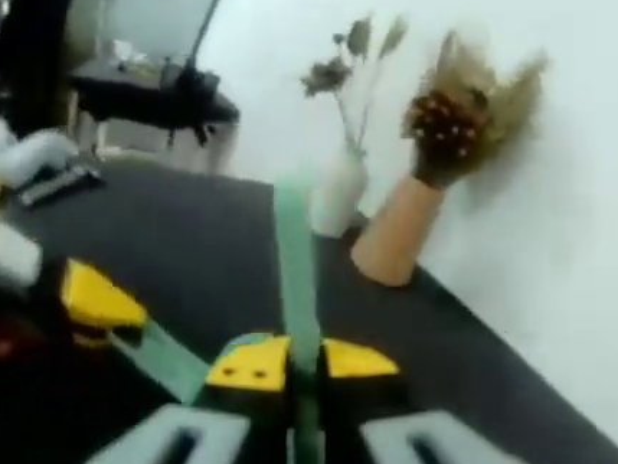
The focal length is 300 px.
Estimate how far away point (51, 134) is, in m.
0.26
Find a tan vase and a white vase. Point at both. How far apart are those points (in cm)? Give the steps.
Tan vase: at (385, 252), depth ≈ 36.7 cm
White vase: at (340, 190), depth ≈ 42.3 cm
Difference across the image ≈ 9.4 cm
Depth difference = 42.3 - 36.7 = 5.6 cm
Distance = √(difference across the image² + depth difference²) = √(9.4² + 5.6²) = 10.9 cm
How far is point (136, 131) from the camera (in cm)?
192.2
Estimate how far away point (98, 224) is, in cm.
25.8
